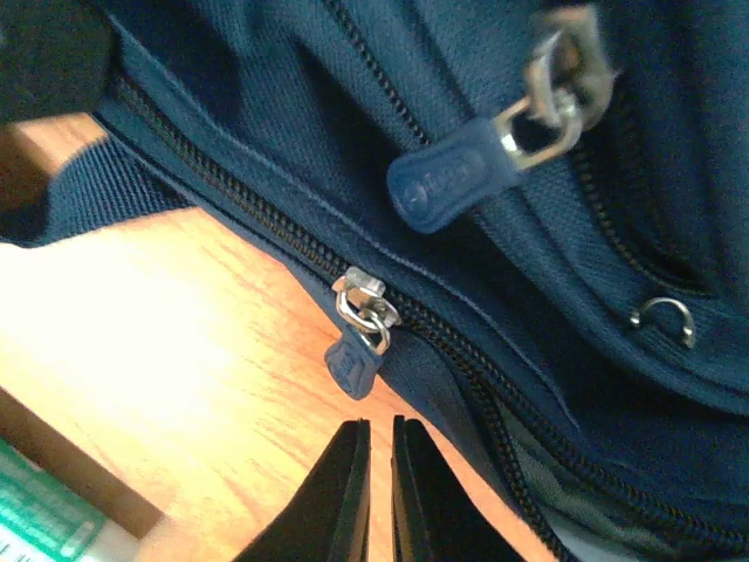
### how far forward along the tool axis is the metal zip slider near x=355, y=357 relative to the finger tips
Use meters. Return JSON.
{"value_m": 0.01}

